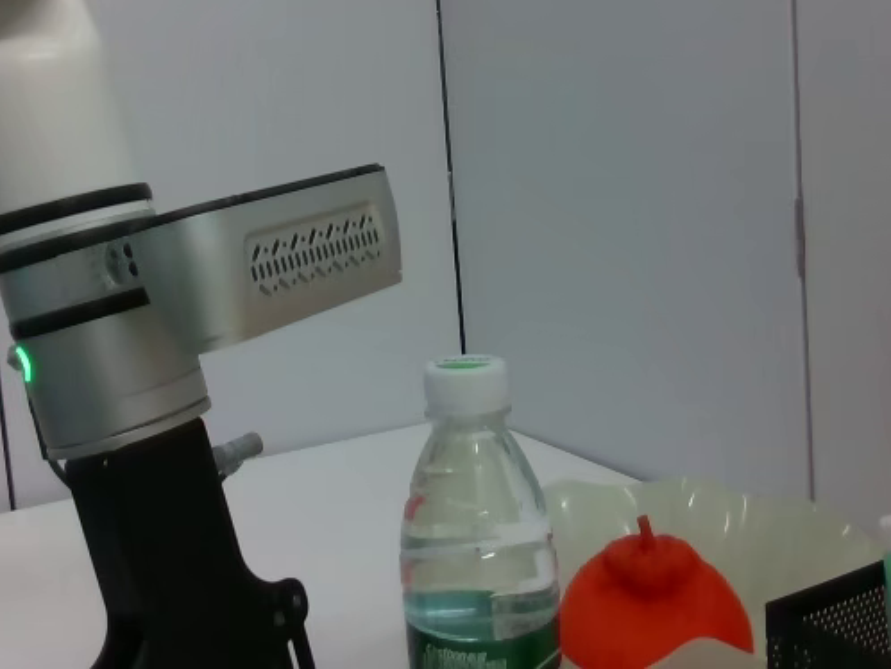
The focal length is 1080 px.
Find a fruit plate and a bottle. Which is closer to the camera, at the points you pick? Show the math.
Fruit plate: at (777, 548), depth ~ 57.3 cm
Bottle: at (478, 557), depth ~ 39.5 cm
Comparison: 39.5 < 57.3
Closer: bottle
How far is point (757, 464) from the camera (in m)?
0.705
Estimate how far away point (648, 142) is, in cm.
75.8
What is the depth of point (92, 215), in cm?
36.2
